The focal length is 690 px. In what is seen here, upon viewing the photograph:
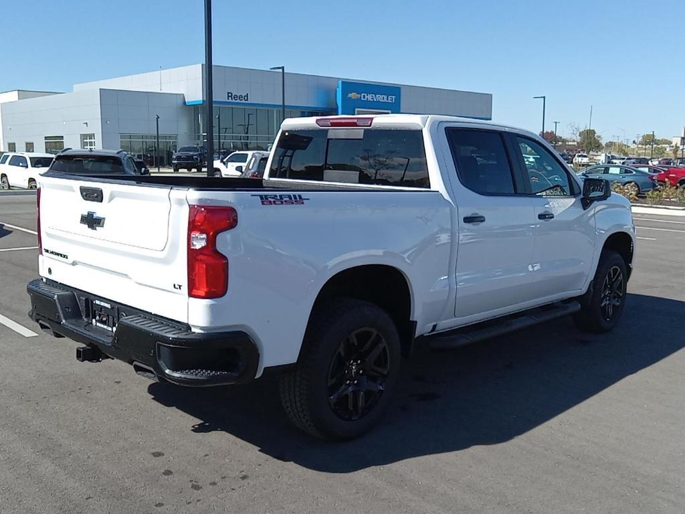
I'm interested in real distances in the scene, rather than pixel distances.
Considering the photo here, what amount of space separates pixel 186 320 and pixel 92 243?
106 cm

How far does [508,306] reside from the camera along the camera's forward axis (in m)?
5.65

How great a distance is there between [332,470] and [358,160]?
2560mm

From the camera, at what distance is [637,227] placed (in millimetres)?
18422

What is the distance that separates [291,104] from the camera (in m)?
59.1

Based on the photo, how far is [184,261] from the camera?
141 inches

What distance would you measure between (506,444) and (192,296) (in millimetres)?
2210

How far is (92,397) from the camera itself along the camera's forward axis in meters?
5.00

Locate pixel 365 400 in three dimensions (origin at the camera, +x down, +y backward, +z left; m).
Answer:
(0.94, -4.51, -0.15)

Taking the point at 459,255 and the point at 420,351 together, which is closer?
the point at 459,255

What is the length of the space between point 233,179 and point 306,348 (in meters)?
2.70

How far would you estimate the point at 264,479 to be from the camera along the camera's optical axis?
384cm

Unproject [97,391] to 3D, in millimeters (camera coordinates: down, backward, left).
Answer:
(999, -5129, 1826)

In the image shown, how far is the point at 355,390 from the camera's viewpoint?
4.37m

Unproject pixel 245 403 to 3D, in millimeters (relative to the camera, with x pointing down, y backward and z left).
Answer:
(1056, -4973, 698)

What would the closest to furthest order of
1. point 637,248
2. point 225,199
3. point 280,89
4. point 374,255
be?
point 225,199, point 374,255, point 637,248, point 280,89

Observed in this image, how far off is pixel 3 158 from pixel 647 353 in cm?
2910

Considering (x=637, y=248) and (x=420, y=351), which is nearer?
(x=420, y=351)

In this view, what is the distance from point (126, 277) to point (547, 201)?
3.60m

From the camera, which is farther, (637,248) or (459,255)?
(637,248)

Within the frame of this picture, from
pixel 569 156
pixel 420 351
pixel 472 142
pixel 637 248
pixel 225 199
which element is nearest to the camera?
pixel 225 199

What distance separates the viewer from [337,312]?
418 centimetres

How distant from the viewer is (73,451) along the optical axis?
13.4 feet
